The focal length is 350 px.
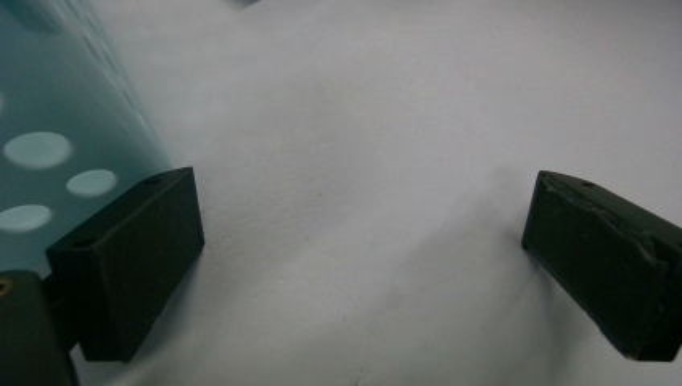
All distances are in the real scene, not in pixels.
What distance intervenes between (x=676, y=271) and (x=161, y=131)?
127 millimetres

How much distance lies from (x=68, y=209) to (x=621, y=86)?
17.6 cm

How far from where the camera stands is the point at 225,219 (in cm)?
9.8

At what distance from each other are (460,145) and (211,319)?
0.291 ft

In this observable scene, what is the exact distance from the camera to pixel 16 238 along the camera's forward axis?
77 millimetres

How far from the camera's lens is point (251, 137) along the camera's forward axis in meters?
0.110

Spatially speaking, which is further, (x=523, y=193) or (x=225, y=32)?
(x=225, y=32)

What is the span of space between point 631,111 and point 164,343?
0.163 m

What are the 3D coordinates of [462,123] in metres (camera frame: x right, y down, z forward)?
(0.041, -0.023, 0.115)

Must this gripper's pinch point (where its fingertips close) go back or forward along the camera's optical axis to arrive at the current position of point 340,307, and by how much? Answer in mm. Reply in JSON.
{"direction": "back", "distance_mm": 24}

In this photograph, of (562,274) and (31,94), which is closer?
(31,94)

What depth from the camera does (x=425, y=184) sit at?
0.105 meters

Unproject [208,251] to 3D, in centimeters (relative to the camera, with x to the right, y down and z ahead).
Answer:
(-3.6, 1.6, 9.4)

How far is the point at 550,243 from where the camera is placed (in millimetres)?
78

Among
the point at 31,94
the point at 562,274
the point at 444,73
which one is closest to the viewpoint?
the point at 31,94

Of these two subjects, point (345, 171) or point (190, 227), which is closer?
point (190, 227)

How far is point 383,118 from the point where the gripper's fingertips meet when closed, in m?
0.032

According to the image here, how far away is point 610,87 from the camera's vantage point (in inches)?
4.93

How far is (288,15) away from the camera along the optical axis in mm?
134

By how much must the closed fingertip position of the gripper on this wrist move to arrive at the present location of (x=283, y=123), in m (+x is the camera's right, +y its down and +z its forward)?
(-0.029, -0.029, 0.000)

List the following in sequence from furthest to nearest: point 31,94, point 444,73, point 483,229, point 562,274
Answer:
point 444,73
point 483,229
point 562,274
point 31,94

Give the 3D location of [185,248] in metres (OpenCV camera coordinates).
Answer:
(-0.035, 0.013, 0.080)

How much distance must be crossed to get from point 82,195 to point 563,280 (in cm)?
10.8

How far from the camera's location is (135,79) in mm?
119

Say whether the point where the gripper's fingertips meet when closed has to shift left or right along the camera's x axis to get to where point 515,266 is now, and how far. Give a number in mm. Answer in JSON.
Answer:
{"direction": "right", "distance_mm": 38}

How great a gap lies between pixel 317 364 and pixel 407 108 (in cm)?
8.2

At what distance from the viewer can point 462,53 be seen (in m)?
0.129
